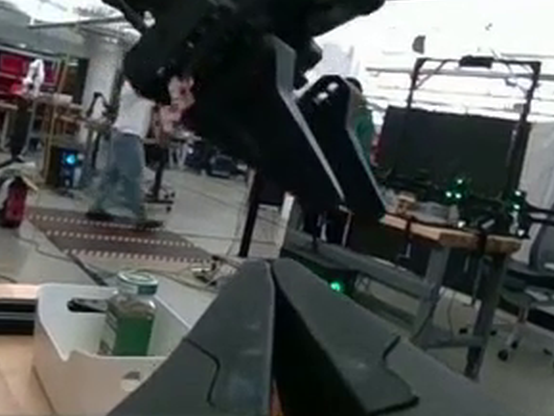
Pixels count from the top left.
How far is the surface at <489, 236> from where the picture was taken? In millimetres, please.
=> 3657 millimetres
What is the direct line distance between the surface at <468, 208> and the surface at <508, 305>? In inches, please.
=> 40.4 inches
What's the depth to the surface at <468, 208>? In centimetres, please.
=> 378.4 centimetres
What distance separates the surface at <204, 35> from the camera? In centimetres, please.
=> 26.1 centimetres
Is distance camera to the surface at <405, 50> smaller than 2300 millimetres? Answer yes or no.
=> no
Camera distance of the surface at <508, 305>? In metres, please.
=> 4.434 metres
